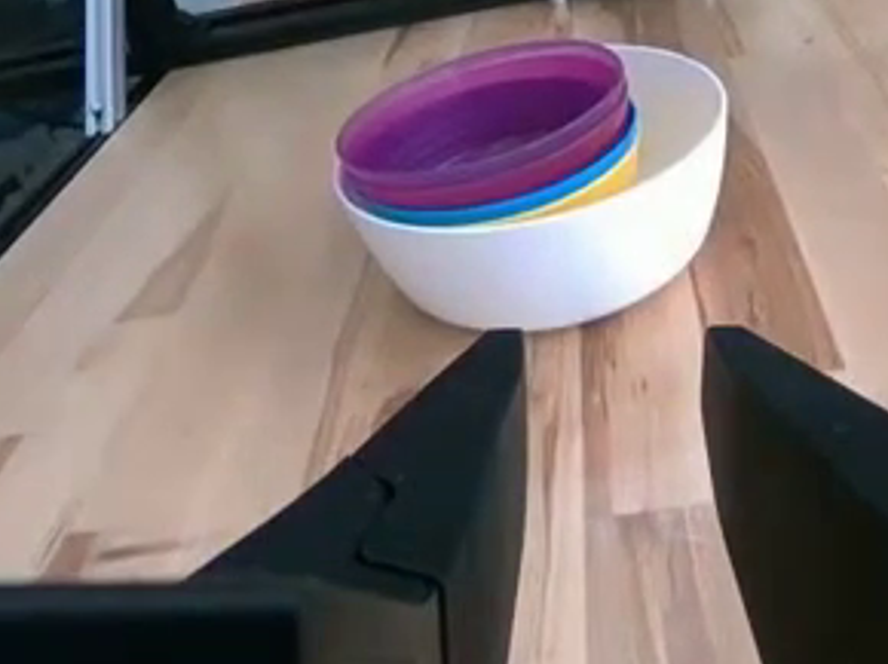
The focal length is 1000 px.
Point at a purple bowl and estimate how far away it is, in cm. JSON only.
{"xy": [485, 130], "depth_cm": 44.5}
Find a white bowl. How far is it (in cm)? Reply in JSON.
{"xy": [537, 273], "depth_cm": 34.5}
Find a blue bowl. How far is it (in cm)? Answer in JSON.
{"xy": [430, 218], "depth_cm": 34.9}
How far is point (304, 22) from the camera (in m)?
0.757
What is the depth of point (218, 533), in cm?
31.8
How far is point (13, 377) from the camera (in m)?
0.425
